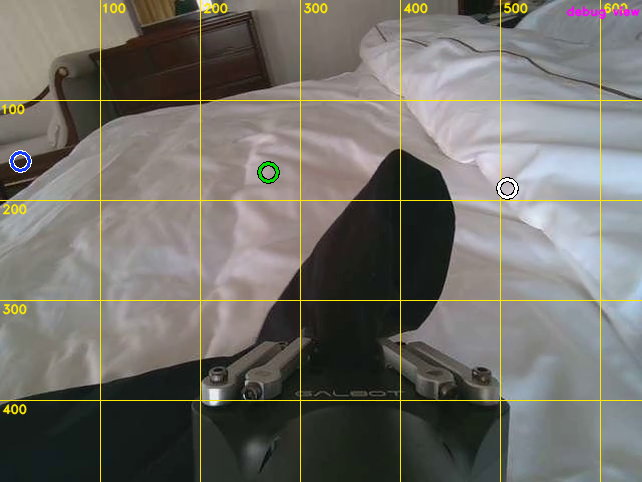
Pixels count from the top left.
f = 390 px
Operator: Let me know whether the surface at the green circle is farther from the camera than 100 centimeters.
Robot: No
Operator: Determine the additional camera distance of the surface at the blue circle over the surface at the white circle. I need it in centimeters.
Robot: 114.0 centimeters
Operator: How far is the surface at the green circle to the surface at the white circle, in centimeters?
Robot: 40.8 centimeters
